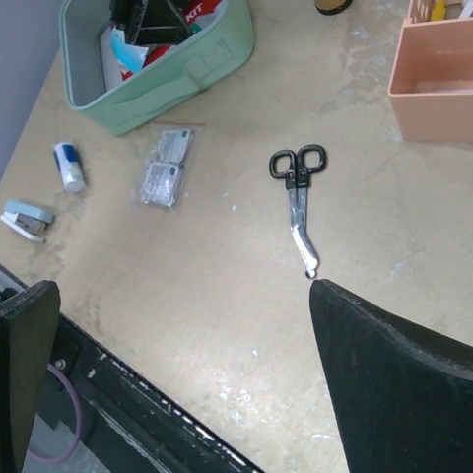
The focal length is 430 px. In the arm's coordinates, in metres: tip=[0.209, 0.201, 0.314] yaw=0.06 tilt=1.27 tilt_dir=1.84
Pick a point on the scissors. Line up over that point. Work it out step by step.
Scissors: pixel (298, 172)
Where the gripper would land: (368, 343)
Offset right in the picture ≈ -0.048 m
Offset up in the picture ≈ 0.182 m
Picture right, in the arm's axes = (cos(yaw), sin(yaw)) = (cos(0.06), sin(0.06)) = (0.998, 0.060)
Picture up, in the arm's axes = (-sin(yaw), cos(yaw)) = (-0.060, 0.998)
Move = offset right * picture right + offset up * picture up = -0.048 * (0.998, 0.060) + 0.182 * (-0.060, 0.998) = (-0.059, 0.179) m
Target = tip + move = (0.209, 0.201) + (-0.059, 0.179) = (0.150, 0.380) m
Distance to move = sqrt((-0.059)^2 + 0.179^2) = 0.188 m
Lined up already (within 0.02 m)? 0.188 >= 0.02, so no
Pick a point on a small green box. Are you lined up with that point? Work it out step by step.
Small green box: pixel (213, 53)
Where the gripper would land: (368, 343)
Offset right in the picture ≈ -0.120 m
Offset up in the picture ≈ 0.336 m
Picture right, in the arm's axes = (cos(yaw), sin(yaw)) = (cos(0.06), sin(0.06)) = (0.998, 0.060)
Picture up, in the arm's axes = (-sin(yaw), cos(yaw)) = (-0.060, 0.998)
Move = offset right * picture right + offset up * picture up = -0.120 * (0.998, 0.060) + 0.336 * (-0.060, 0.998) = (-0.140, 0.328) m
Target = tip + move = (0.209, 0.201) + (-0.140, 0.328) = (0.069, 0.529) m
Distance to move = sqrt((-0.140)^2 + 0.328^2) = 0.357 m
Lined up (within 0.02 m)? 0.357 >= 0.02, so no
